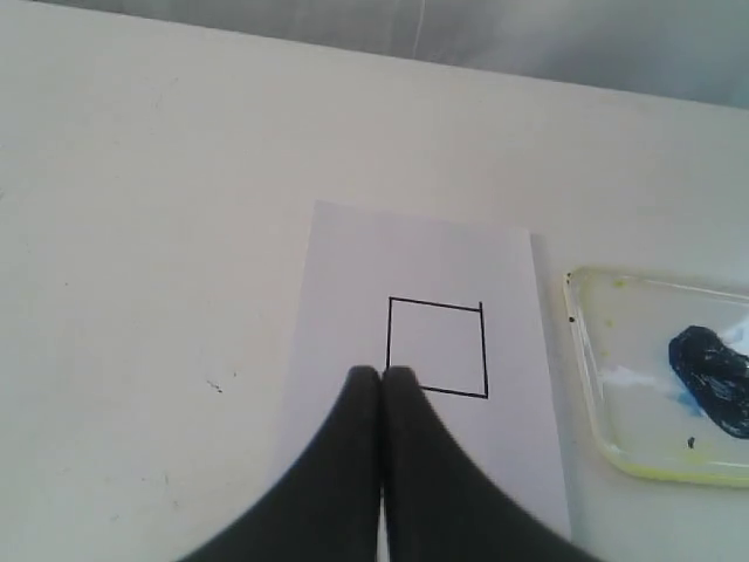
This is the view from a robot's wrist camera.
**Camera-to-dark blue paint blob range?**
49cm

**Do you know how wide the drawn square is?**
8cm

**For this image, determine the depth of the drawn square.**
47cm

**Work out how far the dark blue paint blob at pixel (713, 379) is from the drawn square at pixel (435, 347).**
24cm

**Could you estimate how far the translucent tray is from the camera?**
47cm

